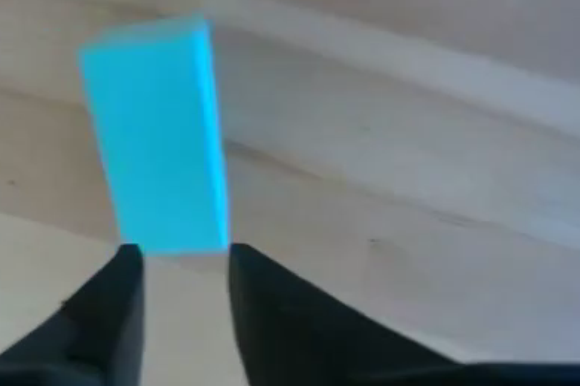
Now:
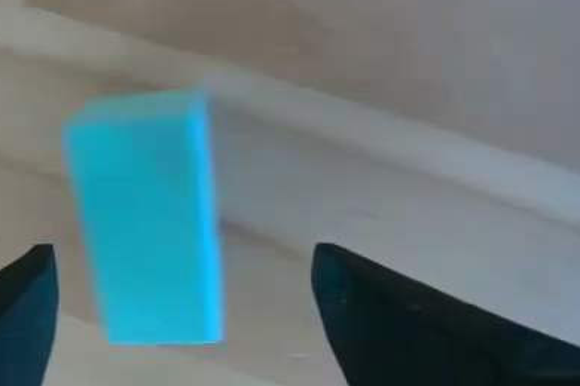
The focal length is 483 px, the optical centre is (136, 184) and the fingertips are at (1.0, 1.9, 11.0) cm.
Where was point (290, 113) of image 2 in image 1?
[288, 32]
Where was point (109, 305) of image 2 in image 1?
[127, 222]
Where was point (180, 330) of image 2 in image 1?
[194, 240]
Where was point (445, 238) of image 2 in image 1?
[430, 145]
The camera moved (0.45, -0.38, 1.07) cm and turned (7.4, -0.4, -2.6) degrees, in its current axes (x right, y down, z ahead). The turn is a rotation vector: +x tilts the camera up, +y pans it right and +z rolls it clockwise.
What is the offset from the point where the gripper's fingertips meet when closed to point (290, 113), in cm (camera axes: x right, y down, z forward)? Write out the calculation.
Match in image 1: (288, 32)
Lens distortion: small
With the camera's turn undone = (288, 32) rotated by (-7.4, 0.4, 2.6) degrees = (292, 105)
Shift in y = 105 - 113 = -8 px, too small to triangulate
Depth: about 12.8 cm
Right of the camera = (x - centre x) * depth / focal length = (290 - 136) * 12.8 / 483 = 4.1 cm
Down from the camera = (y - centre y) * depth / focal length = (113 - 184) * 12.8 / 483 = -1.9 cm
From the fingertips = (right, down, depth) - fingertips = (4.1, -1.9, 12.8) - (1.0, 1.9, 11.0) = (3.1, -3.8, 1.8) cm
Between the fingers? no
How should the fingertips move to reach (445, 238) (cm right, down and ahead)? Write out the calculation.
Match in image 1: (430, 145)
Lens distortion: small
With the camera's turn undone = (430, 145) rotated by (-7.4, 0.4, 2.6) degrees = (435, 221)
Shift in y = 221 - 238 = -17 px
Pixels from centre = 221 - 184 = 37 px
Depth = (focal length * move down - pixels from centre * move ahead) / shift = (483 * (-0.38) - 37 * 1.07) / (-17) = (-183.54 - 39.59) / (-17) = -223.13 / (-17) = 13.1 cm
Right of the camera = (x - centre x) * depth / focal length = (445 - 136) * 13.1 / 483 = 8.4 cm
Down from the camera = (y - centre y) * depth / focal length = (238 - 184) * 13.1 / 483 = 1.5 cm
From the fingertips = (right, down, depth) - fingertips = (8.4, 1.5, 13.1) - (1.0, 1.9, 11.0) = (7.4, -0.4, 2.1) cm
Between the fingers? no
